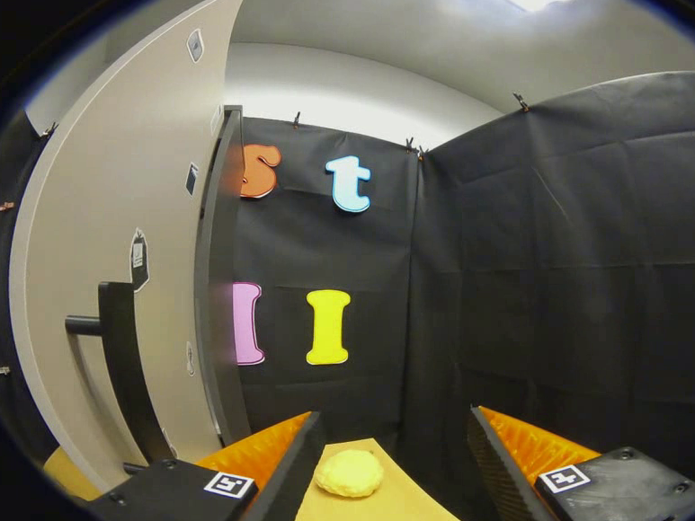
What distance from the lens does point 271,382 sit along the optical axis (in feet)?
2.067

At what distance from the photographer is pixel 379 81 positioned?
103.9 centimetres

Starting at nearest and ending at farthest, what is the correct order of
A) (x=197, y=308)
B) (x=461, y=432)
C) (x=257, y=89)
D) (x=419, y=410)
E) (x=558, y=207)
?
(x=197, y=308), (x=558, y=207), (x=461, y=432), (x=419, y=410), (x=257, y=89)

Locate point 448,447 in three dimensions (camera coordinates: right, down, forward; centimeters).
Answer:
(22.6, 51.2, 53.0)

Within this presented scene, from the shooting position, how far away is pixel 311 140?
2.554 feet

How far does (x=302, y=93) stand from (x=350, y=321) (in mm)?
904

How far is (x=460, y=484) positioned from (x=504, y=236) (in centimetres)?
67.8

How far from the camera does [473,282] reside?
1.854 feet

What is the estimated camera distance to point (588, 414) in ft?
0.874

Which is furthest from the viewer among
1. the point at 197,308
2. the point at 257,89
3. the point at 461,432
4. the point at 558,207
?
the point at 257,89

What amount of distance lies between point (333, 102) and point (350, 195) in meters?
0.471

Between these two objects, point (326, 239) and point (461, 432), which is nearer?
point (461, 432)

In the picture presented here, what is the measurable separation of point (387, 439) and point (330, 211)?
29.72 inches

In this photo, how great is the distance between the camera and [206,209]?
26.8 cm

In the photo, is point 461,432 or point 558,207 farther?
point 461,432

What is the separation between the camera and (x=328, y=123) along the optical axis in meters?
0.873

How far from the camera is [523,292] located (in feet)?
1.454

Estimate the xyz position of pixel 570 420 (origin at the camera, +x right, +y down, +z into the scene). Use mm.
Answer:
(346, 288, 290)

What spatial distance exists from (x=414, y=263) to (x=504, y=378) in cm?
42.7

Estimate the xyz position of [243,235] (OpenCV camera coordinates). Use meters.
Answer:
(-0.254, -0.070, 0.671)

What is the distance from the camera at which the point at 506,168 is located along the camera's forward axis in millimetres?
510

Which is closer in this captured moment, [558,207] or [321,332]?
[558,207]

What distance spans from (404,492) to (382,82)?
1501 millimetres
